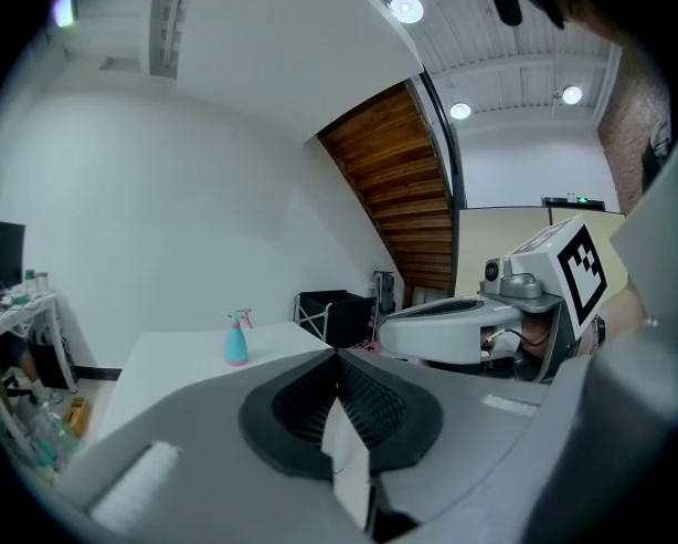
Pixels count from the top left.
Length of the straight line joining the spot at column 218, row 232 and the spot at column 289, row 117?
Options: 4.0 ft | 8.9 ft | 2.7 ft | 6.0 ft
Answer:
4.0 ft
Length of the straight line joining the spot at column 262, row 261 and the spot at column 417, row 297?
Options: 17.2 ft | 11.7 ft
Answer:
11.7 ft
Length of the straight line joining the spot at column 321, row 222 and the spot at column 224, row 283?
Options: 3.9 ft | 1.5 ft | 0.9 ft | 2.4 ft
Answer:
3.9 ft
The spot at column 417, row 297: less than 30 ft from camera?
Options: No | Yes
Answer:
Yes
Figure out whether the spot at column 218, row 232 or the spot at column 395, row 170 is nearer the camera.
Options: the spot at column 395, row 170 | the spot at column 218, row 232
Answer:
the spot at column 218, row 232
Report the depth difference of the spot at column 321, row 222 with respect to the spot at column 289, row 117.
Options: 2.2 ft | 3.2 ft
Answer:
2.2 ft
